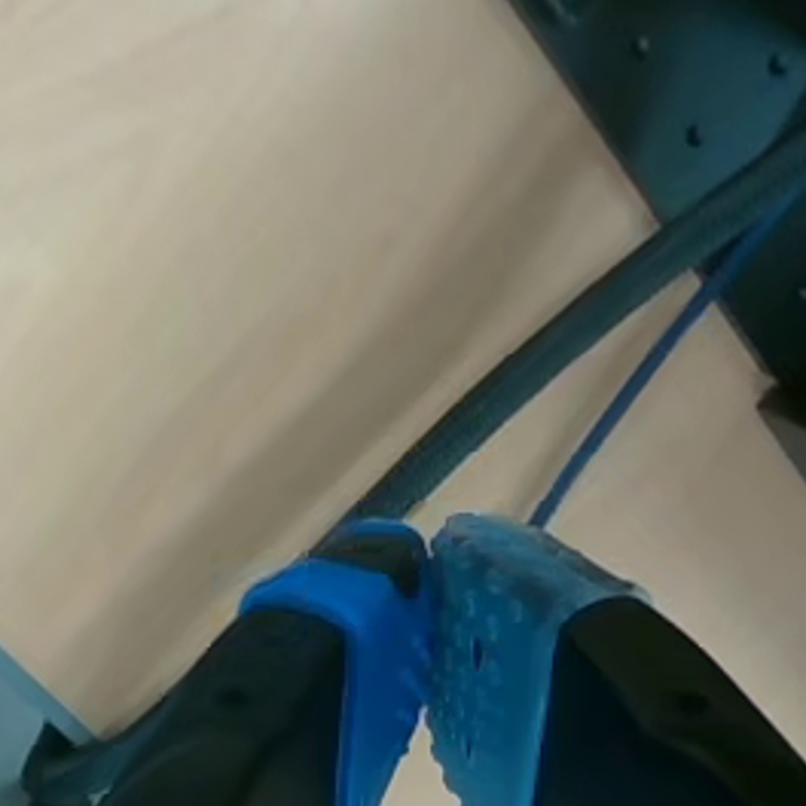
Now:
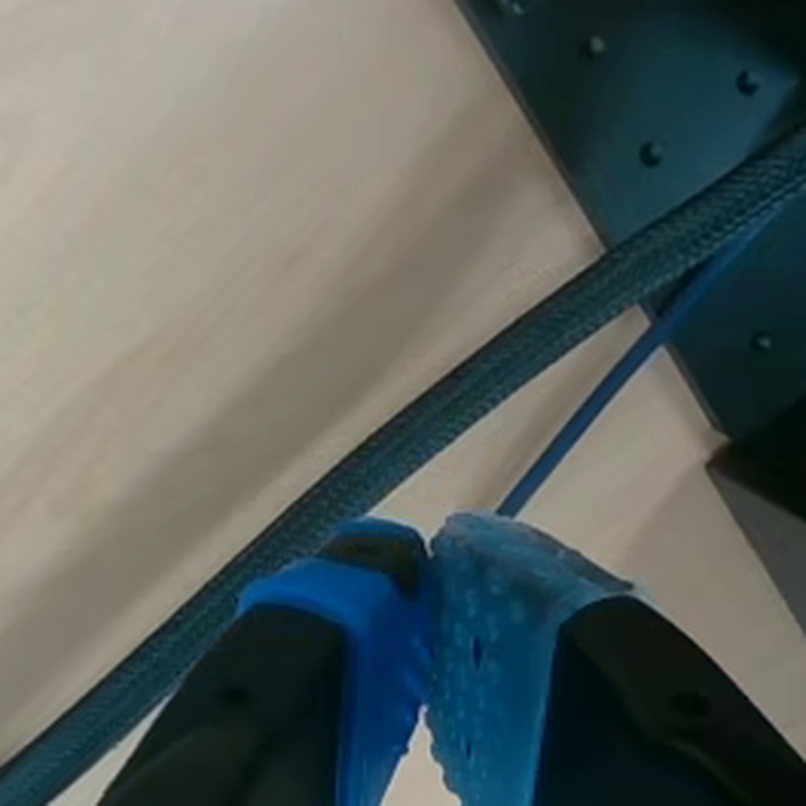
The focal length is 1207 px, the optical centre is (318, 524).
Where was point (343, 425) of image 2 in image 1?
[436, 388]
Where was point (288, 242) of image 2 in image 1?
[382, 232]
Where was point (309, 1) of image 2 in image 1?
[391, 23]
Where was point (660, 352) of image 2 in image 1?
[712, 307]
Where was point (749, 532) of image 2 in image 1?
[798, 463]
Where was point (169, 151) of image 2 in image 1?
[277, 160]
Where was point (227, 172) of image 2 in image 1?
[327, 175]
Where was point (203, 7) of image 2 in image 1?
[300, 35]
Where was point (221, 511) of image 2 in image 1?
[333, 469]
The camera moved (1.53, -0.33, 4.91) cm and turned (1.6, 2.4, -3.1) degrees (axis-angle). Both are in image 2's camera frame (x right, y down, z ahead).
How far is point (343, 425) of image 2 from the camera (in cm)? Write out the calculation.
Same point in image 1: (436, 388)
Lens distortion: small
Corrected for the turn = (436, 388) rotated by (-1.6, -2.4, 3.1) degrees = (391, 428)
Shift in x = 391 - 343 = 48 px
Pixels from centre = 391 - 318 = 73 px
Depth = (focal length * move right - pixels from centre * move ahead) / shift = (1207 * 1.53 - 73 * 4.91) / 48 = (1846.71 - 358.43) / 48 = 1488.28 / 48 = 31.0 cm
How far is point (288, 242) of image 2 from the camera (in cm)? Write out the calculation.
Same point in image 1: (382, 232)
Lens distortion: small
Corrected for the turn = (382, 232) rotated by (-1.6, -2.4, 3.1) degrees = (346, 270)
Shift in x = 346 - 288 = 58 px
Pixels from centre = 346 - 318 = 28 px
Depth = (focal length * move right - pixels from centre * move ahead) / shift = (1207 * 1.53 - 28 * 4.91) / 58 = (1846.71 - 137.48) / 58 = 1709.23 / 58 = 29.5 cm
